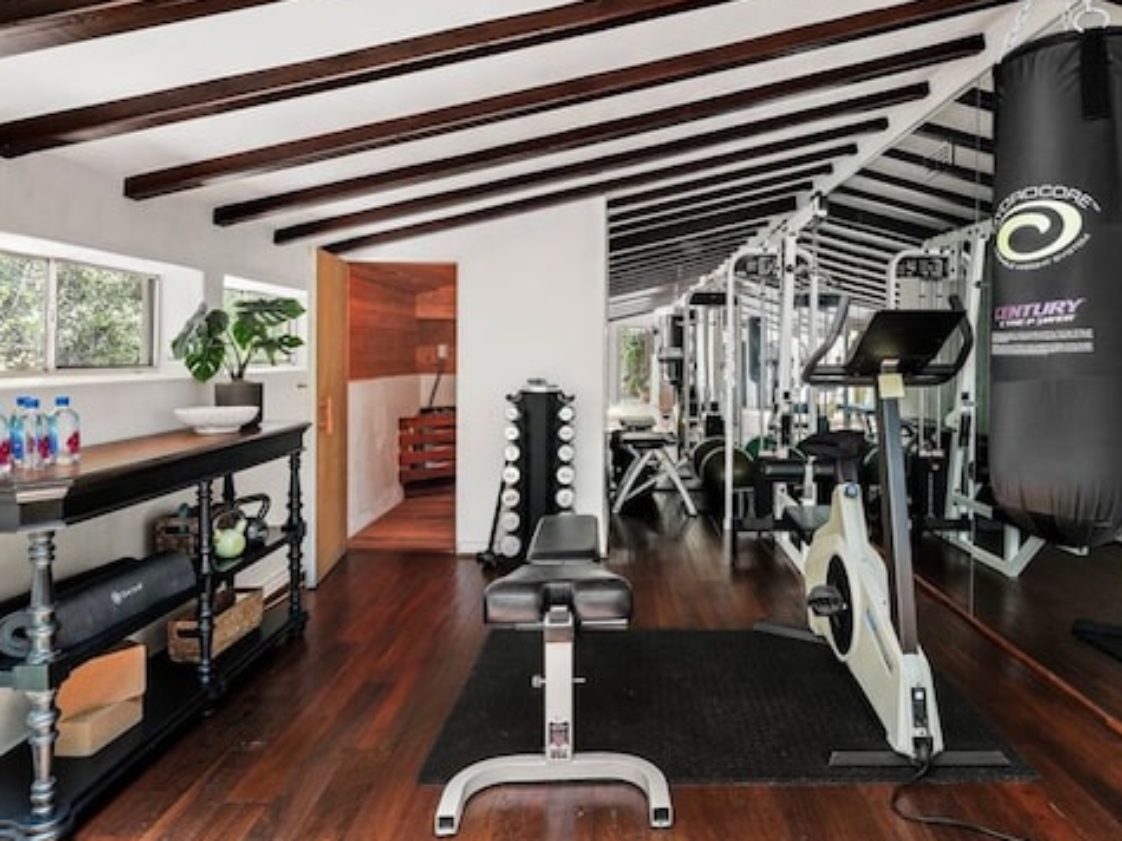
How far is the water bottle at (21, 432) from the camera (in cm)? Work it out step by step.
Endpoints: (23, 396), (22, 468)
Physical size ≈ 21.0 cm
Size in pixels = sqrt((23 - 22)^2 + (468 - 396)^2) = 72 px
Focal length ≈ 820 px
Depth = focal length * physical size / size in pixels = 820 * 21.0 / 72 = 239.2 cm
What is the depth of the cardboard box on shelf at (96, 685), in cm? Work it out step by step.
Endpoints: (57, 693), (146, 666)
Physical size ≈ 31.2 cm
Size in pixels = sqrt((146 - 57)^2 + (693 - 666)^2) = 93 px
Depth = focal length * physical size / size in pixels = 820 * 31.2 / 93 = 275.1 cm
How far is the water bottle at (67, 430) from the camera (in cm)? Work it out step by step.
Endpoints: (64, 394), (64, 465)
Physical size ≈ 21.6 cm
Size in pixels = 465 - 394 = 71 px
Depth = focal length * physical size / size in pixels = 820 * 21.6 / 71 = 249.5 cm
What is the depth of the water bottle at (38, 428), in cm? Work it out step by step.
Endpoints: (38, 397), (38, 468)
Physical size ≈ 20.7 cm
Size in pixels = 468 - 397 = 71 px
Depth = focal length * physical size / size in pixels = 820 * 20.7 / 71 = 239.1 cm
